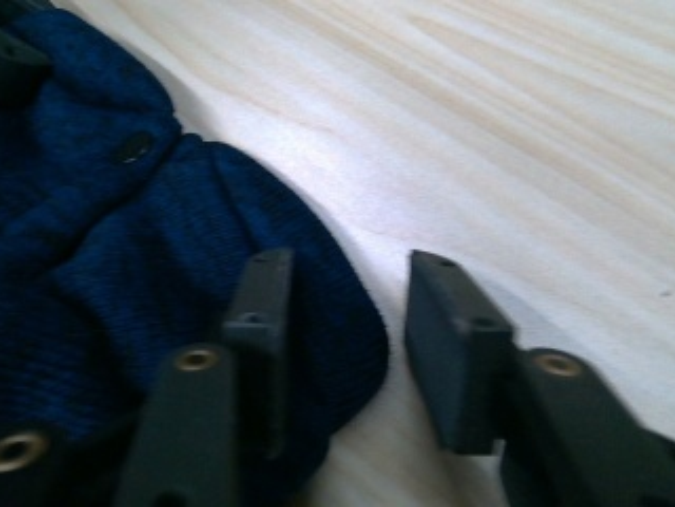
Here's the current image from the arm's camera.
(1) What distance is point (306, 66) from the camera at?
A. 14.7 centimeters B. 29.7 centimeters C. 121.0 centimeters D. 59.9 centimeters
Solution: A
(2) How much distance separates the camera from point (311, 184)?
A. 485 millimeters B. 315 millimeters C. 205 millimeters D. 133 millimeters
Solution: D
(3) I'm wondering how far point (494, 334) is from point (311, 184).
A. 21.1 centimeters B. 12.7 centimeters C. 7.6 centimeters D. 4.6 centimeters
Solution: C
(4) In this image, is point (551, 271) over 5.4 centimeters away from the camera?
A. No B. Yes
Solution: B
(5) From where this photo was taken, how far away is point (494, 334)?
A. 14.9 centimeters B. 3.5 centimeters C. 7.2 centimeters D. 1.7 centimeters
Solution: C
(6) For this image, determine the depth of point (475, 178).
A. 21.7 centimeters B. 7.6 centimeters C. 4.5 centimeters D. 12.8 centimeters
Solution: D
